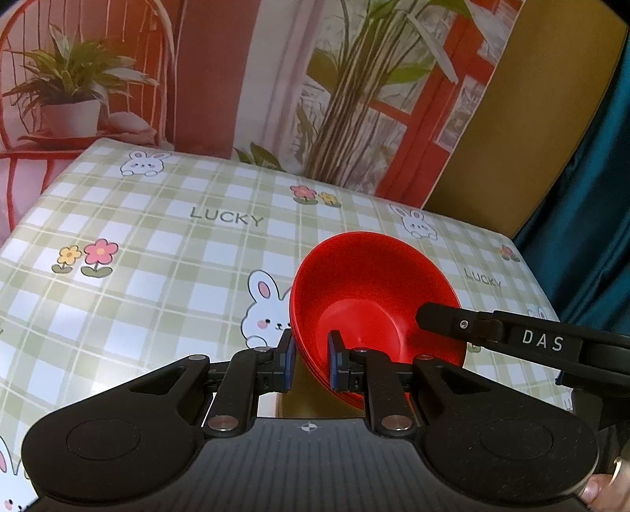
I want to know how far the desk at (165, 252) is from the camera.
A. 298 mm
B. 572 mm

A.

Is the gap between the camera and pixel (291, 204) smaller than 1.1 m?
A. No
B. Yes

B.

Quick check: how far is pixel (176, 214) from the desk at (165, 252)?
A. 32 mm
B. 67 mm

B.

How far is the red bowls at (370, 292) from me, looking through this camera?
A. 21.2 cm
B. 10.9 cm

A.

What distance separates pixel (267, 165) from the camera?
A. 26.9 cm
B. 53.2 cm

B.

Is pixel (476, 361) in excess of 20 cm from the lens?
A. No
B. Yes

B.

